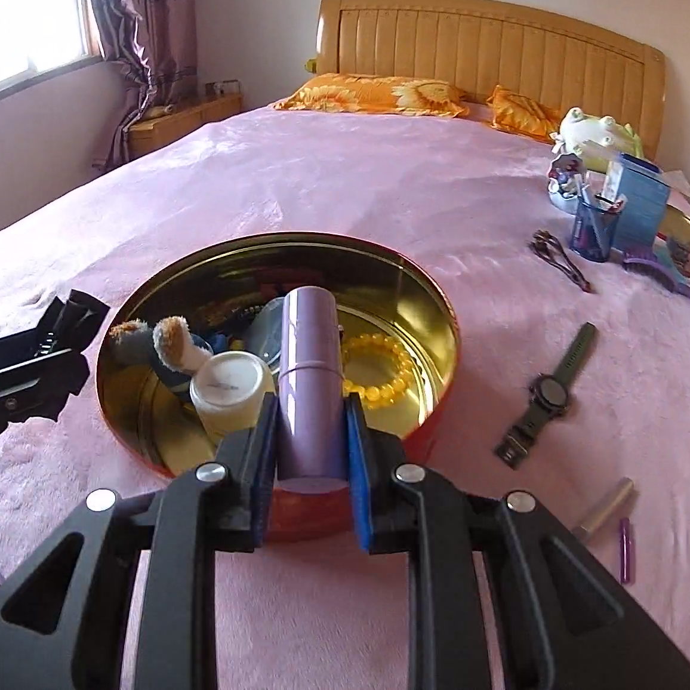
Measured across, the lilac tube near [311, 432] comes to 2 centimetres.
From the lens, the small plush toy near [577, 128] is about 83 centimetres away.
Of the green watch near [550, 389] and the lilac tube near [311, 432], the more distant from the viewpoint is the green watch.
